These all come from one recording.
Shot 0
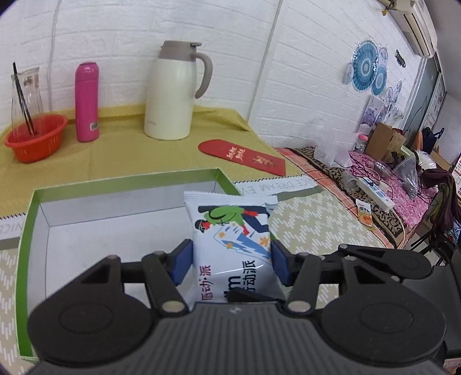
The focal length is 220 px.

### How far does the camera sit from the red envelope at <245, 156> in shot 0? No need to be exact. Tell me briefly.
55 cm from the camera.

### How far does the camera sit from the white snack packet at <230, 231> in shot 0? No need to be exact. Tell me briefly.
Roughly 14 cm from the viewpoint.

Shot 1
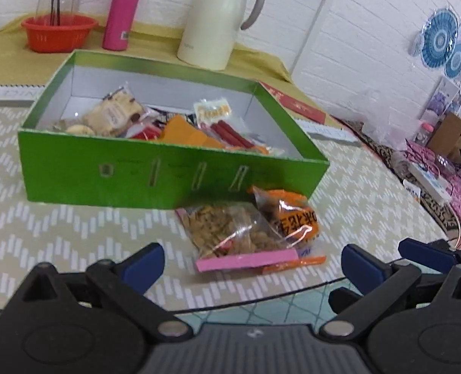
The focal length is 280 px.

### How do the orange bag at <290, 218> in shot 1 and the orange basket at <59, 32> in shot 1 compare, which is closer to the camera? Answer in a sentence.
The orange bag is the nearer one.

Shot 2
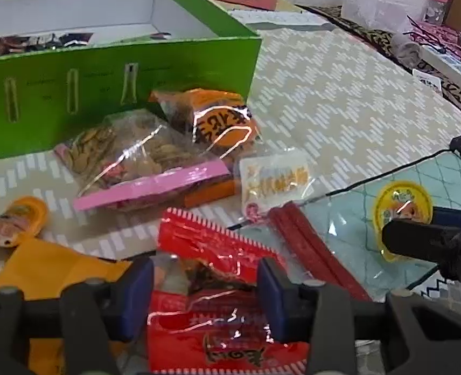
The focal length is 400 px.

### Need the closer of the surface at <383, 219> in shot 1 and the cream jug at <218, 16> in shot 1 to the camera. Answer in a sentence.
Pretty sure it's the surface at <383, 219> in shot 1.

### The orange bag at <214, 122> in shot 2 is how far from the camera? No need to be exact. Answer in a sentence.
It's 23 cm away.

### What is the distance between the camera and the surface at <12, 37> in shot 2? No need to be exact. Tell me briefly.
Approximately 29 cm.

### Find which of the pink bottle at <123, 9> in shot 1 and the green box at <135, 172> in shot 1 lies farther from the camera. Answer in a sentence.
The pink bottle is further away.

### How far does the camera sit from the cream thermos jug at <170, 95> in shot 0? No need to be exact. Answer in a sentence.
Its depth is about 47 cm.

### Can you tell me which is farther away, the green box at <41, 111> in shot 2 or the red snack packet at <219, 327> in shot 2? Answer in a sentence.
I'd go with the green box.

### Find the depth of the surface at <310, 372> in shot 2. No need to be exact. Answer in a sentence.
The camera is 6 cm from the surface at <310, 372> in shot 2.

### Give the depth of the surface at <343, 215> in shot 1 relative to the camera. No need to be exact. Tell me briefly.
Roughly 33 cm.

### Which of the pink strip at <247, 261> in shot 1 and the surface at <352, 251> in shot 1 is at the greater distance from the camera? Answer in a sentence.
The pink strip at <247, 261> in shot 1 is further.

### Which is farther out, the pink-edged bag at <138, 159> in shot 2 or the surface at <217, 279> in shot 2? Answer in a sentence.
The pink-edged bag at <138, 159> in shot 2 is deeper.

